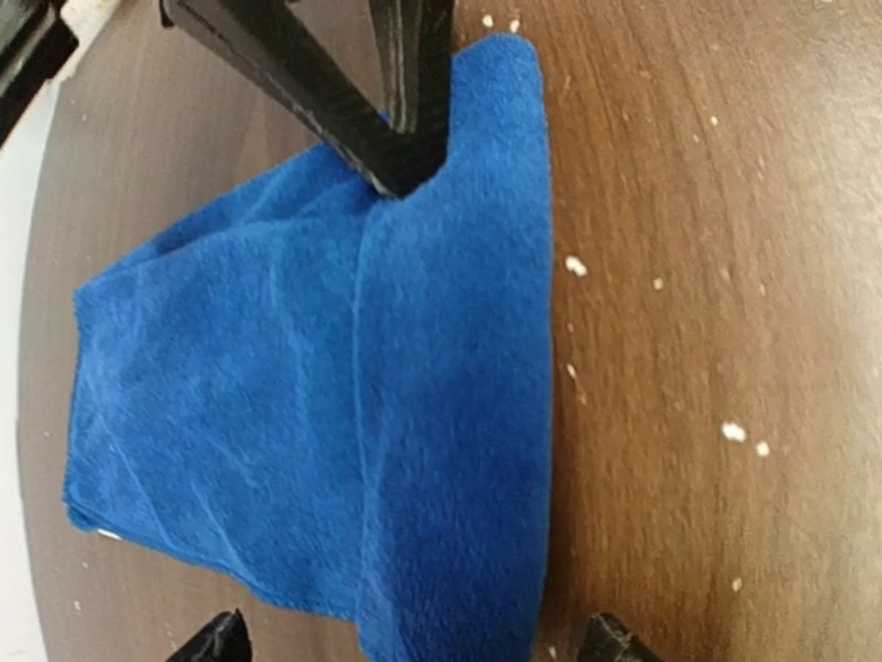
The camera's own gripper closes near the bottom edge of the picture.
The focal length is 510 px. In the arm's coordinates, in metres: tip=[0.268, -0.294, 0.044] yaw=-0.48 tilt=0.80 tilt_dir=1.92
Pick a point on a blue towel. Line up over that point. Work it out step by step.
Blue towel: at (312, 402)
Going straight down, the gripper lands at: (413, 646)
Offset right in the picture ~ -0.044 m
Offset up in the picture ~ 0.050 m
Picture right, in the arm's axes = (cos(yaw), sin(yaw)) = (cos(-0.48), sin(-0.48)) = (0.887, -0.462)
Picture up, in the arm's axes = (-sin(yaw), cos(yaw)) = (0.462, 0.887)
Move = offset right * picture right + offset up * picture up = -0.044 * (0.887, -0.462) + 0.050 * (0.462, 0.887) = (-0.016, 0.065) m
Target = tip + move = (0.268, -0.294) + (-0.016, 0.065) = (0.252, -0.229) m
Length of the move = sqrt((-0.016)**2 + 0.065**2) = 0.067 m
Lined up before moving (within 0.02 m)? 0.067 >= 0.02, so no
